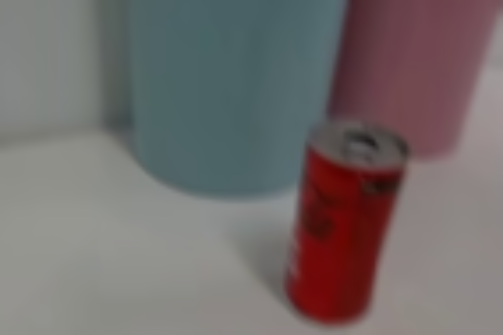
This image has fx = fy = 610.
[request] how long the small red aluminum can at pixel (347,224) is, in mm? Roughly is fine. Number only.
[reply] 109
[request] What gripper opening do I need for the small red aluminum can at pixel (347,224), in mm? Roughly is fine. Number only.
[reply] 46
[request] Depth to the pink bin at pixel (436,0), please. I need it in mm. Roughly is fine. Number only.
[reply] 450
